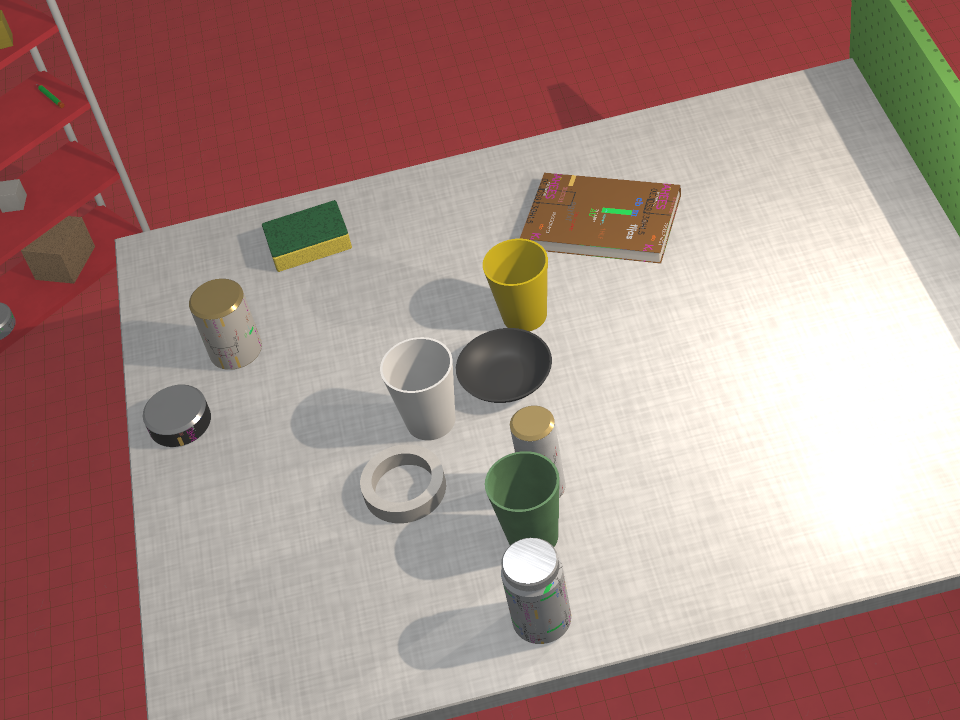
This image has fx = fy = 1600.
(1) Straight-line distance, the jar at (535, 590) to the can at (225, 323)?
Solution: The distance is about 2.0 feet.
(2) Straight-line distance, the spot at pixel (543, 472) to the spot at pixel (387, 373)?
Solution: The distance is about 0.8 feet.
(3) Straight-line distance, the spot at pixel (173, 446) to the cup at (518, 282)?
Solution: The distance is about 1.7 feet.
